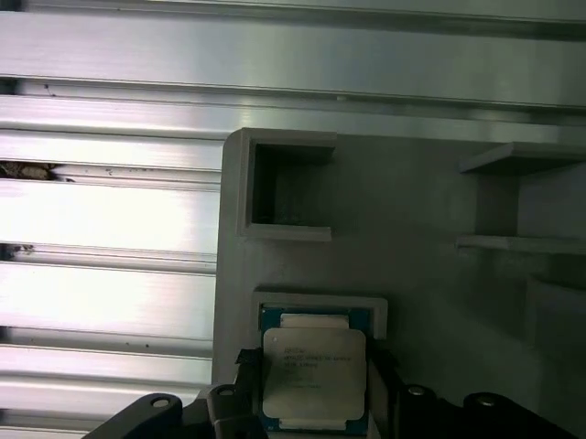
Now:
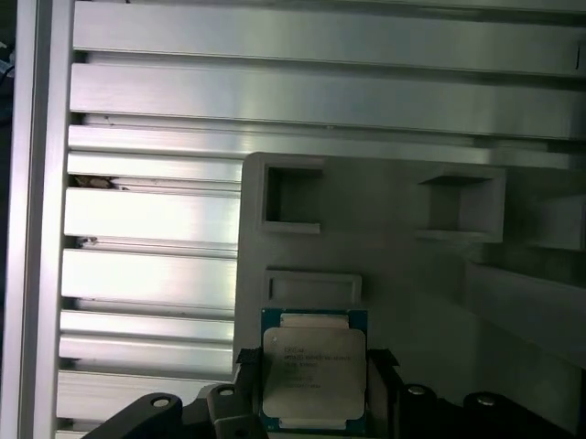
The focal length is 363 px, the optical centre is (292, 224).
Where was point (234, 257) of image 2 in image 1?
[214, 272]
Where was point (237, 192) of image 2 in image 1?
[217, 184]
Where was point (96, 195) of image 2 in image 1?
[31, 188]
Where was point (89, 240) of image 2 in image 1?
[22, 248]
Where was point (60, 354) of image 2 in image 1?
out of view
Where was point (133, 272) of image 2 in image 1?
[80, 291]
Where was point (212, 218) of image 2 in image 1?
[186, 219]
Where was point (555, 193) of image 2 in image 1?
out of view
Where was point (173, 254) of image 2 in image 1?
[133, 268]
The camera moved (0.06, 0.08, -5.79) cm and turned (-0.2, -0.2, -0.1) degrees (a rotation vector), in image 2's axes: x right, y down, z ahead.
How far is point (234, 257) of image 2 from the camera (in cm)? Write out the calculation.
Same point in image 1: (214, 272)
Lens distortion: small
With the camera's turn undone = (214, 272) rotated by (0.2, 0.2, 0.1) degrees = (215, 271)
Shift in x = 215 - 234 = -19 px
Pixels from centre = 215 - 292 = -77 px
Depth = (focal length · move right - pixels from centre · move ahead) / shift = (363 · 0.06 - (-77) · (-5.79)) / (-19) = (21.78 - 445.83) / (-19) = -424.05 / (-19) = 22.3 cm
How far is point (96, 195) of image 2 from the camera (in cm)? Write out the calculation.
Same point in image 1: (31, 188)
Lens distortion: small
With the camera's turn undone = (31, 188) rotated by (0.2, 0.2, 0.1) degrees = (33, 186)
Shift in x = 33 - 96 = -63 px
Pixels from centre = 33 - 292 = -259 px
Depth = (focal length · move right - pixels from centre · move ahead) / shift = (363 · 0.06 - (-259) · (-5.79)) / (-63) = (21.78 - 1499.61) / (-63) = -1477.83 / (-63) = 23.5 cm
